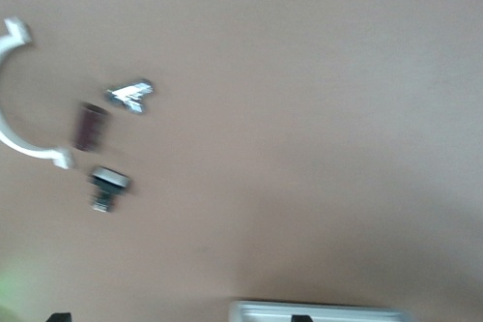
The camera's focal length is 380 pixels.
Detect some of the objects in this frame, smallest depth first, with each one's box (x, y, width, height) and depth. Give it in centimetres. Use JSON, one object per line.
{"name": "shiny silver metal part", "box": [105, 79, 49, 35], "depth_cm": 49.6}
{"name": "black metal connector", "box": [91, 167, 39, 45], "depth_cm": 53.3}

